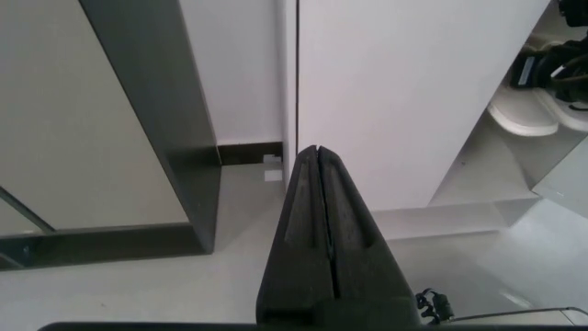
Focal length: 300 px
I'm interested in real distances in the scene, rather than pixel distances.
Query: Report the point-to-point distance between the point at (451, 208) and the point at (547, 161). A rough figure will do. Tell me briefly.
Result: Roughly 8 inches.
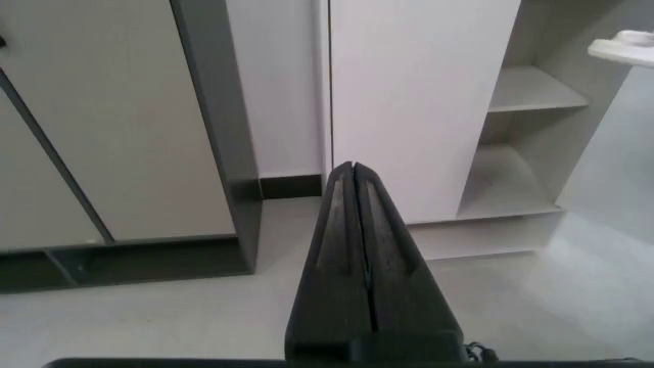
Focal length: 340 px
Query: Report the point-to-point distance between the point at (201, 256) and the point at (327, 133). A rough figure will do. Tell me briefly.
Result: Roughly 17 inches.
